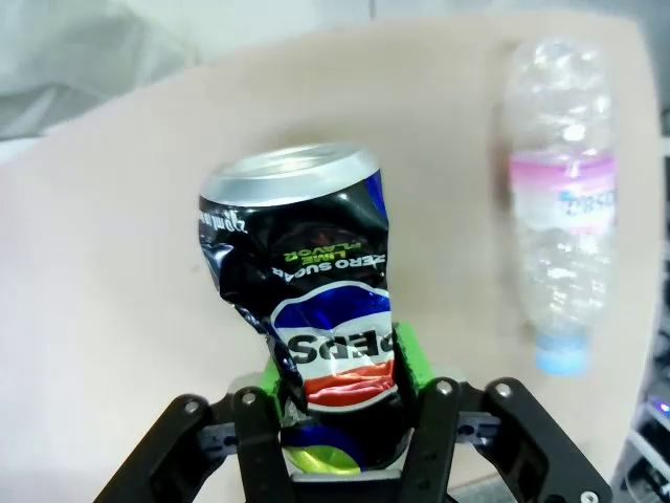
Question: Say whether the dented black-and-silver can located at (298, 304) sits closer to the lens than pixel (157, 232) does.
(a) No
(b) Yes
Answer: (b)

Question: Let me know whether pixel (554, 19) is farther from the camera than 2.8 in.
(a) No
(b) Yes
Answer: (b)

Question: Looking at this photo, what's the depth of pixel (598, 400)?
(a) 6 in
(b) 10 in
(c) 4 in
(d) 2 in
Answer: (b)

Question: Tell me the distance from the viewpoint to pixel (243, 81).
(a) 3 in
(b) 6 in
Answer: (b)

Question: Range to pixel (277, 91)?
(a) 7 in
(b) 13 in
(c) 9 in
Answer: (a)

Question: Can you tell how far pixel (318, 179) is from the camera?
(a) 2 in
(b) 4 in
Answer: (b)

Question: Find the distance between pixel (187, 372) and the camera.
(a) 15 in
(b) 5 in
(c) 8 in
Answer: (c)

